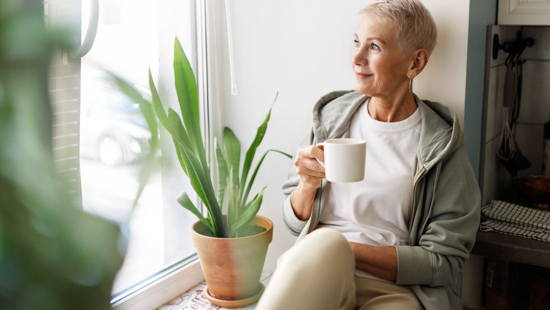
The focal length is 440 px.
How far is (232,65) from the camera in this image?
1.99 metres

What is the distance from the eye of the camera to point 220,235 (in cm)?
176

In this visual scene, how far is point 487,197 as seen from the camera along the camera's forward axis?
72.0 inches

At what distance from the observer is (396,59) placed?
1405 mm

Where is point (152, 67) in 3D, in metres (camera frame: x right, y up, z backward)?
(-0.48, 0.34, -1.73)

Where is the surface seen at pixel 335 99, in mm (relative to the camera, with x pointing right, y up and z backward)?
(224, 207, -1645)

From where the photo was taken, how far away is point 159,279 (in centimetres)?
182

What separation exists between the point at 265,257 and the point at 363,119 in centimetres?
77

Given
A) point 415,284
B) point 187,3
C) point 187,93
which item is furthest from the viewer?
point 187,3

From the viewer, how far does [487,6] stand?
5.49 feet

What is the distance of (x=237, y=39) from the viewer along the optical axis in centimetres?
200

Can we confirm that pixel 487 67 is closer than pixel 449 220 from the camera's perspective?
No

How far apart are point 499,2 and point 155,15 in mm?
1375

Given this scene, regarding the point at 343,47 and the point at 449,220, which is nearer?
the point at 449,220

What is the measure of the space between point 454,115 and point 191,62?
114 cm

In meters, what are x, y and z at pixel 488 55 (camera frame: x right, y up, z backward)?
(0.84, 0.39, -1.73)

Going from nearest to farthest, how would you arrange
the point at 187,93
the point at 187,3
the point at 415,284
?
the point at 415,284 → the point at 187,93 → the point at 187,3

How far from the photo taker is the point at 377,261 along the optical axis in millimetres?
1301

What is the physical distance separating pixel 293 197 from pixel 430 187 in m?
0.44

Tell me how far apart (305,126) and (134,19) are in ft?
2.60

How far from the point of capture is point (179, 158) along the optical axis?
1652mm

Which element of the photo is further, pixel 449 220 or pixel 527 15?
pixel 527 15

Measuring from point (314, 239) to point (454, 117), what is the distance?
0.82 metres
